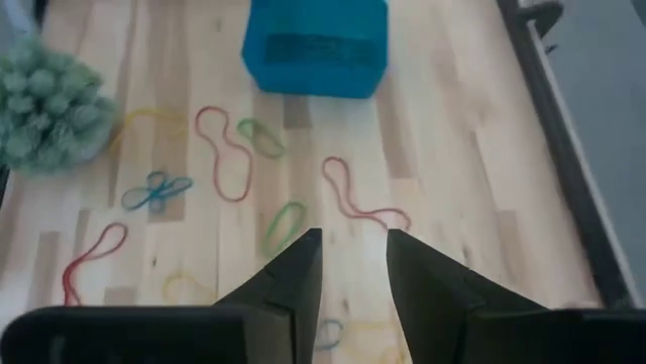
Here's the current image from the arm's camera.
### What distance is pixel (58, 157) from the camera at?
Approximately 0.349 metres.

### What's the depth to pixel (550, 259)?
It's about 0.398 metres away.

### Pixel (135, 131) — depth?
That's 0.446 metres.

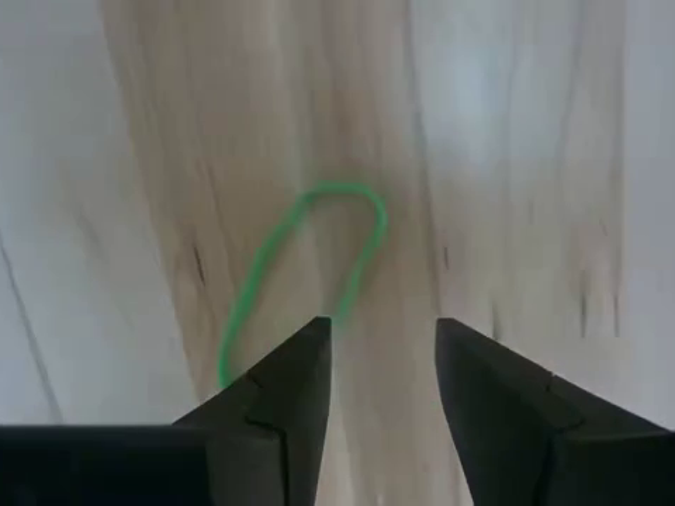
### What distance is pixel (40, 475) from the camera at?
Approximately 0.036 metres.

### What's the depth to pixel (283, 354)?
It's about 0.083 metres away.

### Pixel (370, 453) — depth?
That's 0.148 metres.

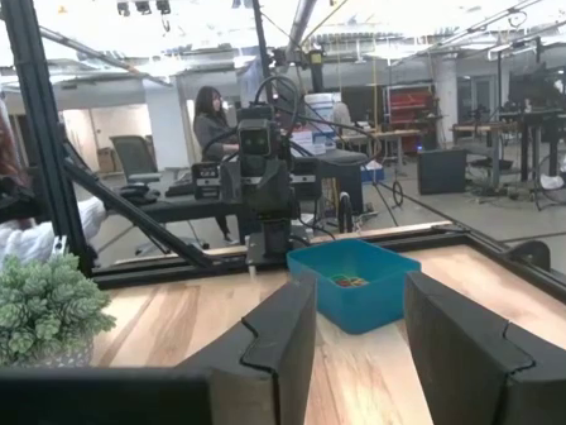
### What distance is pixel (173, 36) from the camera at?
Approximately 4.406 metres.

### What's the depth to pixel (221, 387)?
It's about 0.037 metres away.

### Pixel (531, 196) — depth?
That's 4.259 metres.

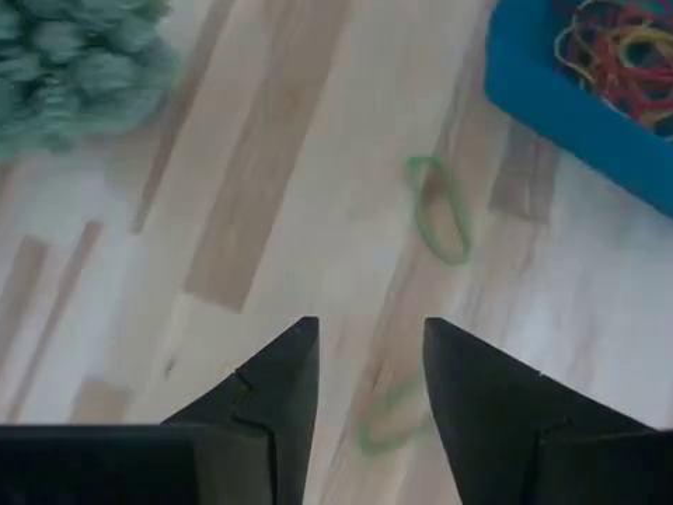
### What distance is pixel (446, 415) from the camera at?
Approximately 0.091 metres.

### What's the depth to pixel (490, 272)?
It's about 0.289 metres away.

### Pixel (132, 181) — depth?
That's 0.327 metres.

